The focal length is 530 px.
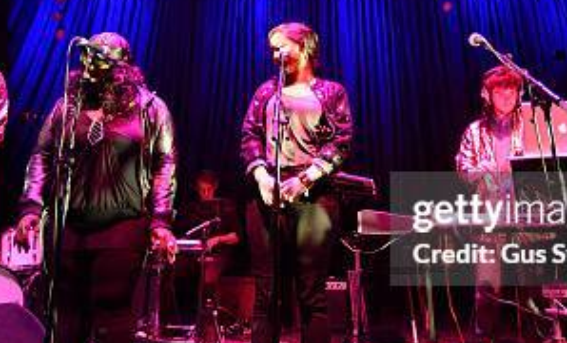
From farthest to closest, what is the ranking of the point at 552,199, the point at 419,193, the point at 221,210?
the point at 221,210 → the point at 419,193 → the point at 552,199

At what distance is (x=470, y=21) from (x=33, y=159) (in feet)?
20.2

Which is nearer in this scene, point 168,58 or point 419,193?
point 419,193

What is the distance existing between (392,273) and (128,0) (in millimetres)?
5359

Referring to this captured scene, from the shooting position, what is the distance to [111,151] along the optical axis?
2.85 metres

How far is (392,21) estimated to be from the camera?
7440mm

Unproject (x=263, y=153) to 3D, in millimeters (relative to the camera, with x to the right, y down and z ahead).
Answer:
(-110, -109, 2932)

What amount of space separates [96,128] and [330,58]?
5.13 metres

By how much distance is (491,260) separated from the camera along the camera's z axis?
4.36 m

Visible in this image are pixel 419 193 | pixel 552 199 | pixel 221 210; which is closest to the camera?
pixel 552 199

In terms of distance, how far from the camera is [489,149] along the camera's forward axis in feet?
15.5

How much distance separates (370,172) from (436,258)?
2759 mm

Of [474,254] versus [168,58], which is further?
[168,58]

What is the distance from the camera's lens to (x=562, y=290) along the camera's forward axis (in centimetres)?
562

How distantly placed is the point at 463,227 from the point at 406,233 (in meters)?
0.50

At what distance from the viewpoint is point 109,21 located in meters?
7.44

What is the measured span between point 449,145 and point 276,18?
10.1 feet

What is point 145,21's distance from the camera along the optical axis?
24.9ft

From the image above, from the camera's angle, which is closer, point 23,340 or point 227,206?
point 23,340

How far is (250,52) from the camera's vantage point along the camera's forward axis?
25.0ft

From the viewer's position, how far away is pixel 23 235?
8.68 feet

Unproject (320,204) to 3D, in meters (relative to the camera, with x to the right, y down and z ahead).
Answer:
(0.19, 0.16, 2.81)

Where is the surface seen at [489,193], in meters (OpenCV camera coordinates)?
(1.70, 0.16, 4.41)
